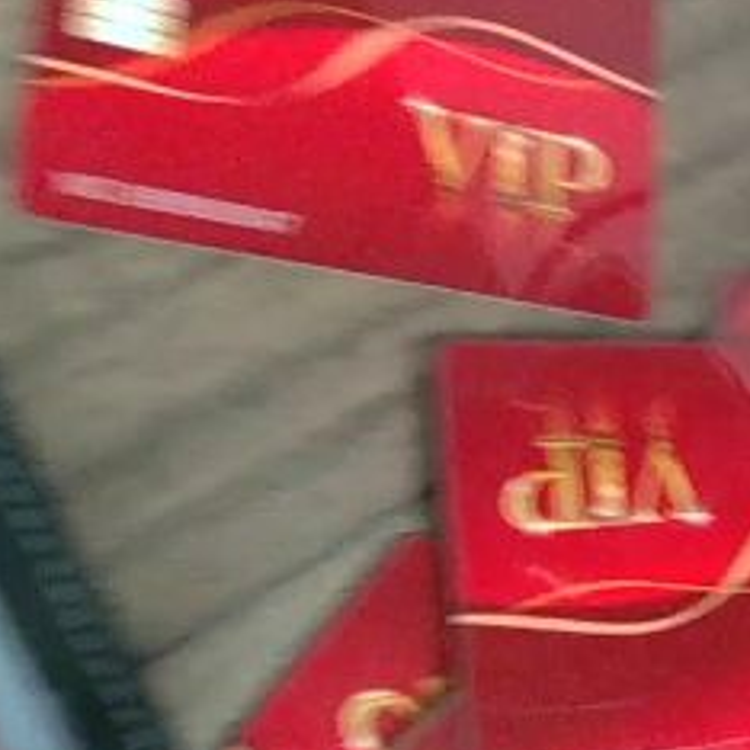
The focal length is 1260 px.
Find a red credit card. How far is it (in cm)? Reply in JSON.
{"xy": [309, 65], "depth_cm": 15.9}
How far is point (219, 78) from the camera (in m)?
0.15
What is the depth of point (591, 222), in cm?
17.5
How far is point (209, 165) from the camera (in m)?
0.15
